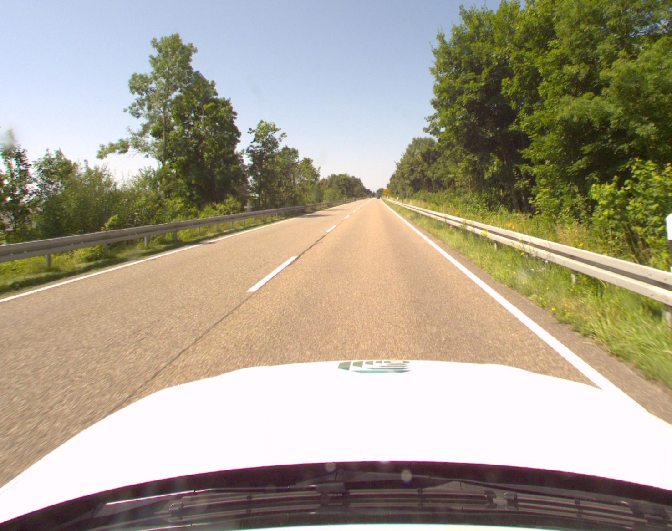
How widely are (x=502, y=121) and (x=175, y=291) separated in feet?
69.8

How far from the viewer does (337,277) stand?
8.37 metres

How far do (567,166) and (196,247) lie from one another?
1278cm

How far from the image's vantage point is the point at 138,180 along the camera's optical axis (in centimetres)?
2527

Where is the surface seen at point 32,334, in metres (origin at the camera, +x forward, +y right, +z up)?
(5.62, -3.51, -0.74)

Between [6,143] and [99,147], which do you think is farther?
[99,147]

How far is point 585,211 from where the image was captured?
9667 millimetres

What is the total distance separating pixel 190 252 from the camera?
513 inches

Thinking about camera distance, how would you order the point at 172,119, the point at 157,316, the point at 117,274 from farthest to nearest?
1. the point at 172,119
2. the point at 117,274
3. the point at 157,316

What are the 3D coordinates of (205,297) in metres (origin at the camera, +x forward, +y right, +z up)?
(7.12, -1.98, -0.45)

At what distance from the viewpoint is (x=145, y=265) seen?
10.9 meters

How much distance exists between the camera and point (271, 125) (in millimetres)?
50387

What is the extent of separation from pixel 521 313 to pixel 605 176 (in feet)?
41.4

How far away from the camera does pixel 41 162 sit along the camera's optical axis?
78.1 ft

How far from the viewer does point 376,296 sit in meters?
6.78

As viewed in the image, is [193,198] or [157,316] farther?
[193,198]

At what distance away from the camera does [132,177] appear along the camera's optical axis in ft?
67.3

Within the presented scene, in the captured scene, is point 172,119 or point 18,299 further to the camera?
point 172,119

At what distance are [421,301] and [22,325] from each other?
5138 mm

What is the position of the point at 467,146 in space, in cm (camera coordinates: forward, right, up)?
(2624, 821, 728)

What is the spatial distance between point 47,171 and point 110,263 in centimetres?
1729

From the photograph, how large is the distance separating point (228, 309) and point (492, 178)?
22.6 metres

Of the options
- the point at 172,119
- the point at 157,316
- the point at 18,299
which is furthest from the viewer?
the point at 172,119
